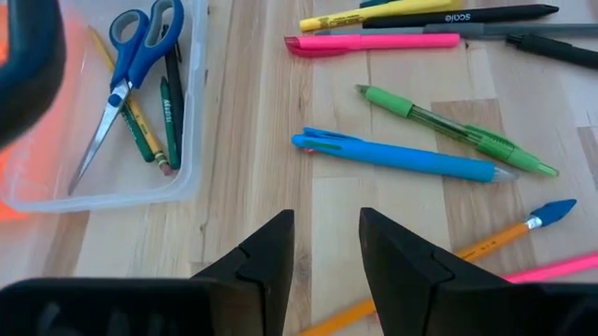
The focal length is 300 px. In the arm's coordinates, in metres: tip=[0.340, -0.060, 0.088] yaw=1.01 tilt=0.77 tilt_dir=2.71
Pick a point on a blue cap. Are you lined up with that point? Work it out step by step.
Blue cap: at (553, 212)
Going straight down, the gripper lands at: (335, 261)
Error right in the picture ≈ 0.133 m
Error up in the picture ≈ 0.023 m
Picture right, in the arm's axes = (cos(yaw), sin(yaw)) = (cos(1.01), sin(1.01)) = (0.532, 0.847)
Picture up, in the arm's axes = (-sin(yaw), cos(yaw)) = (-0.847, 0.532)
Move = error right × picture right + error up × picture up = 0.133 × (0.532, 0.847) + 0.023 × (-0.847, 0.532) = (0.051, 0.125) m
Goal = tip + move = (0.340, -0.060) + (0.051, 0.125) = (0.391, 0.065) m
Length of the move = √(0.051² + 0.125²) = 0.135 m
Lined up (within 0.02 m)? 0.135 ≥ 0.02, so no
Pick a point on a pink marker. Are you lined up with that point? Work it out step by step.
Pink marker: at (374, 42)
Going straight down, the gripper lands at: (335, 261)
Error right in the picture ≈ 0.040 m
Error up in the picture ≈ 0.167 m
Picture right, in the arm's axes = (cos(yaw), sin(yaw)) = (cos(1.01), sin(1.01)) = (0.532, 0.847)
Picture up, in the arm's axes = (-sin(yaw), cos(yaw)) = (-0.847, 0.532)
Move = error right × picture right + error up × picture up = 0.040 × (0.532, 0.847) + 0.167 × (-0.847, 0.532) = (-0.120, 0.123) m
Goal = tip + move = (0.340, -0.060) + (-0.120, 0.123) = (0.220, 0.063) m
Length of the move = √((-0.120)² + 0.123²) = 0.172 m
Lined up (within 0.02 m)? 0.172 ≥ 0.02, so no
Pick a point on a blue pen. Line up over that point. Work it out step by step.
Blue pen: at (397, 158)
Going straight down, the gripper lands at: (335, 261)
Error right in the picture ≈ 0.045 m
Error up in the picture ≈ 0.064 m
Picture right, in the arm's axes = (cos(yaw), sin(yaw)) = (cos(1.01), sin(1.01)) = (0.532, 0.847)
Picture up, in the arm's axes = (-sin(yaw), cos(yaw)) = (-0.847, 0.532)
Move = error right × picture right + error up × picture up = 0.045 × (0.532, 0.847) + 0.064 × (-0.847, 0.532) = (-0.030, 0.072) m
Goal = tip + move = (0.340, -0.060) + (-0.030, 0.072) = (0.310, 0.012) m
Length of the move = √((-0.030)² + 0.072²) = 0.078 m
Already lined up (within 0.02 m)? 0.078 ≥ 0.02, so no
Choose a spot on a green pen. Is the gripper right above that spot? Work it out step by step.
Green pen: at (459, 133)
Going straight down, the gripper lands at: (335, 261)
Error right in the picture ≈ 0.089 m
Error up in the picture ≈ 0.082 m
Picture right, in the arm's axes = (cos(yaw), sin(yaw)) = (cos(1.01), sin(1.01)) = (0.532, 0.847)
Picture up, in the arm's axes = (-sin(yaw), cos(yaw)) = (-0.847, 0.532)
Move = error right × picture right + error up × picture up = 0.089 × (0.532, 0.847) + 0.082 × (-0.847, 0.532) = (-0.022, 0.119) m
Goal = tip + move = (0.340, -0.060) + (-0.022, 0.119) = (0.318, 0.059) m
Length of the move = √((-0.022)² + 0.119²) = 0.121 m
Lined up (within 0.02 m)? 0.121 ≥ 0.02, so no
